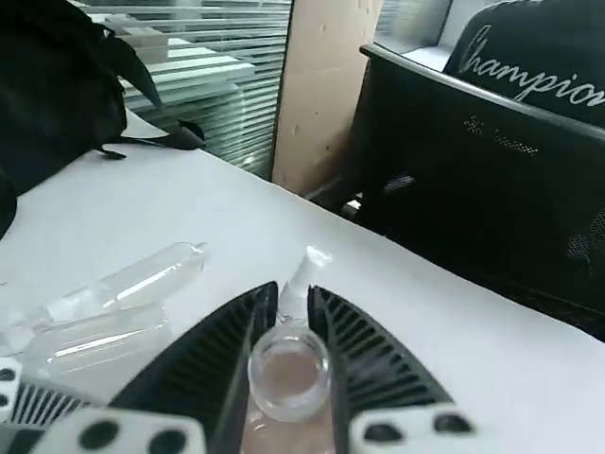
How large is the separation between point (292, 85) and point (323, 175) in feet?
1.386

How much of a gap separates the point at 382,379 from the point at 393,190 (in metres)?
0.621

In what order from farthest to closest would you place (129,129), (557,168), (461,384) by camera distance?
(129,129) → (557,168) → (461,384)

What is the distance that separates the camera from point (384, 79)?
58.4 cm

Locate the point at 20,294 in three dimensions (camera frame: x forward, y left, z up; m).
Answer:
(0.376, 0.257, -0.059)

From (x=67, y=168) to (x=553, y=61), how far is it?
687 mm

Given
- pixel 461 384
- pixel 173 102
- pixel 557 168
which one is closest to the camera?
pixel 461 384

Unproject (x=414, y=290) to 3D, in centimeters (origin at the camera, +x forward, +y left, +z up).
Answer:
(47.4, -11.4, -7.1)

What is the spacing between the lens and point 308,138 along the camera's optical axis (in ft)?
4.228

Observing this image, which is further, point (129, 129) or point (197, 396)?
point (129, 129)

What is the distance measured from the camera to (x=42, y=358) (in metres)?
0.329

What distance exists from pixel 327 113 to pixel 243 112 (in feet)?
1.170

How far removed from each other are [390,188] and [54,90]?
19.54 inches

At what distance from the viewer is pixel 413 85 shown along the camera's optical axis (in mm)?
557

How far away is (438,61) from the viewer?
5.333 feet

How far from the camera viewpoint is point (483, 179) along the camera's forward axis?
1.872 ft

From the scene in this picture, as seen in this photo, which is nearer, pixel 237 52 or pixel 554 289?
pixel 554 289

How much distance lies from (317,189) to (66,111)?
98.5cm

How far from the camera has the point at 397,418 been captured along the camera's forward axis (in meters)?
0.076

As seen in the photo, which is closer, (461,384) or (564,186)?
(461,384)

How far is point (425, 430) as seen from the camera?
0.242 feet

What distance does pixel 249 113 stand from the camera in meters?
1.068

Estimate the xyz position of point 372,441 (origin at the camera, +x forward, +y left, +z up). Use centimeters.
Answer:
(7.3, -1.0, -3.6)
